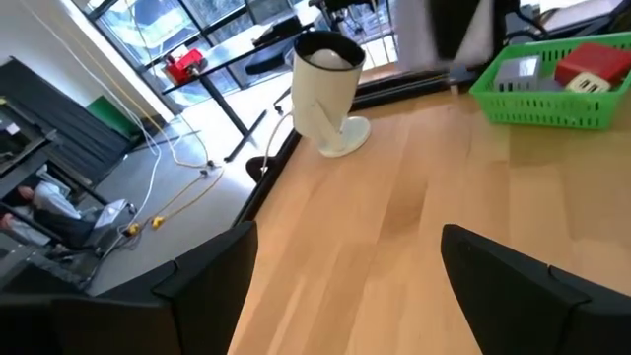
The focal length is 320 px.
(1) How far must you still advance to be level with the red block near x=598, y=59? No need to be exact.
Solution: about 28 cm
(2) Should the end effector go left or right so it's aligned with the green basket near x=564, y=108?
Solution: right
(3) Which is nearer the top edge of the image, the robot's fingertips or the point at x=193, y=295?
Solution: the robot's fingertips
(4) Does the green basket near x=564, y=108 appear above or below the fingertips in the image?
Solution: above
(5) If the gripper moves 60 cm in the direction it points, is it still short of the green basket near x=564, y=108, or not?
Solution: no
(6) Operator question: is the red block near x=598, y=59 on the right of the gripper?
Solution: yes
